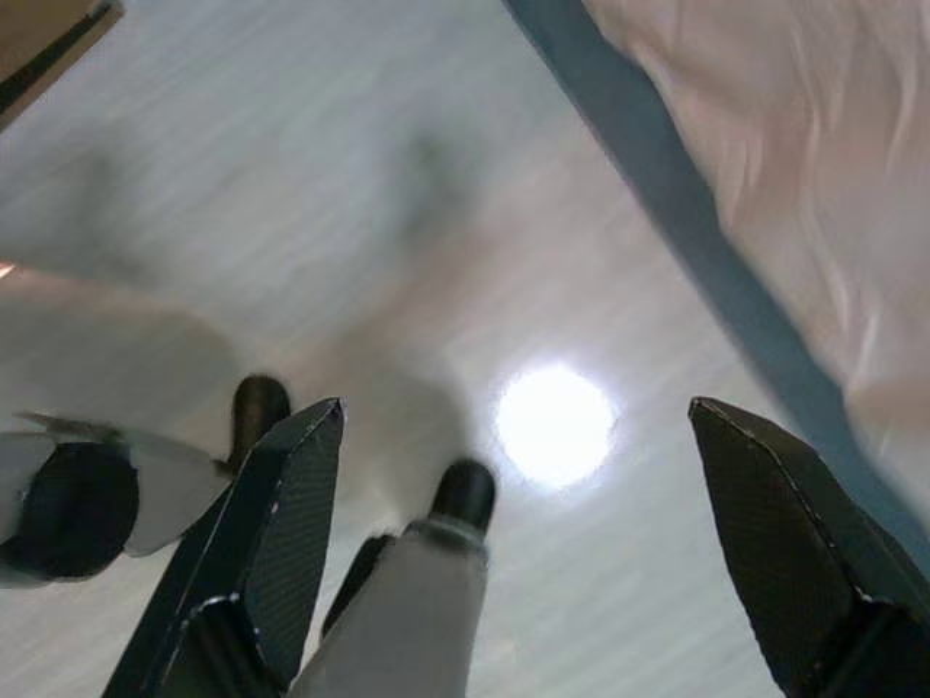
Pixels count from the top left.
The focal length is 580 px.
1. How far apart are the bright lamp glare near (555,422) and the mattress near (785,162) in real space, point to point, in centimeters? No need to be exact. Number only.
37
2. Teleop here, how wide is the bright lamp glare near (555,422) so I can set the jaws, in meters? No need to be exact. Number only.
0.14
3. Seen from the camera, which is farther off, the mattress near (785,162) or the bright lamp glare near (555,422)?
bright lamp glare
